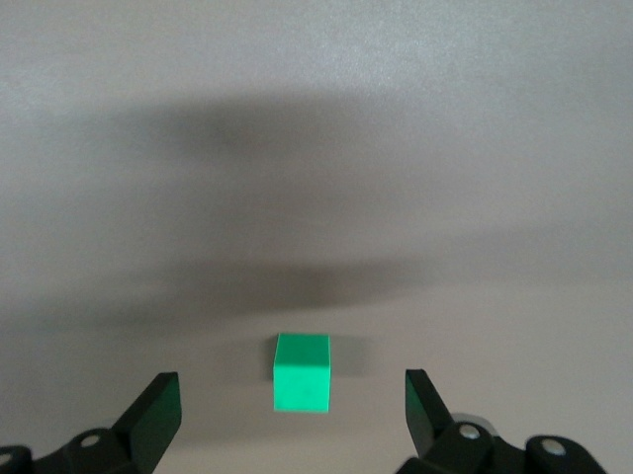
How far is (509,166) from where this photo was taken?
0.715 feet

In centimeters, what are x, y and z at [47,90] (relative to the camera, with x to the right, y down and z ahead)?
(-14.7, -8.0, 20.5)

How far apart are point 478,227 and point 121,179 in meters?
0.214

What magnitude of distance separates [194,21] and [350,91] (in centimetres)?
8.7

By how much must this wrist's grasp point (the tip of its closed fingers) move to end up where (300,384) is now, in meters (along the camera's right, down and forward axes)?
(-0.001, 0.030, 0.070)

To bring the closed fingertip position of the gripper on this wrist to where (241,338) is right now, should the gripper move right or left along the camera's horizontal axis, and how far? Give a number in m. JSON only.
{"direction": "left", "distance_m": 0.042}

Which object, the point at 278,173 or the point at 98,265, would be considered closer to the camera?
the point at 278,173

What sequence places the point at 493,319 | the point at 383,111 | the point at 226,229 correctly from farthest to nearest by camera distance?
the point at 493,319 → the point at 226,229 → the point at 383,111

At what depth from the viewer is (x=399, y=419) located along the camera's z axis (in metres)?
0.288

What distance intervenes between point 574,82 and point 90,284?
31.0 centimetres

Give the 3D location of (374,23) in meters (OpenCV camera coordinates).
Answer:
(0.028, -0.109, 0.192)

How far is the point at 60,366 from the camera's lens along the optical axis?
0.895 ft

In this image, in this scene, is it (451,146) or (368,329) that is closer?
(451,146)

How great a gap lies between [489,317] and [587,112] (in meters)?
0.135

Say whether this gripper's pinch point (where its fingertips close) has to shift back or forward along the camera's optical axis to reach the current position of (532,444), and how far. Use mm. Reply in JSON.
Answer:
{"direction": "back", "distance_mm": 66}

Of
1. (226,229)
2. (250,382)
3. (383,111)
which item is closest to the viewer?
(383,111)

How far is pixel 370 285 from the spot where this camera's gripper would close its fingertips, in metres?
0.098

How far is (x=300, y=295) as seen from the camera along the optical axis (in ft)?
0.821

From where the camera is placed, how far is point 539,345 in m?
0.262

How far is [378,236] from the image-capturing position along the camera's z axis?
0.234 m

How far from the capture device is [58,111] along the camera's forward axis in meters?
0.209

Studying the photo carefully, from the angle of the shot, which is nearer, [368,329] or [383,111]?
[383,111]

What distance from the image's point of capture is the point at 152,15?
0.192 m

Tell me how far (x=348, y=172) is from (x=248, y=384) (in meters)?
0.169

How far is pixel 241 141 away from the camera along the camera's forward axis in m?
0.214

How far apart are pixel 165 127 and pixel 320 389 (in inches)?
7.01

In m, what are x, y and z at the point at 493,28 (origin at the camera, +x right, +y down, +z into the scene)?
(0.088, -0.107, 0.192)
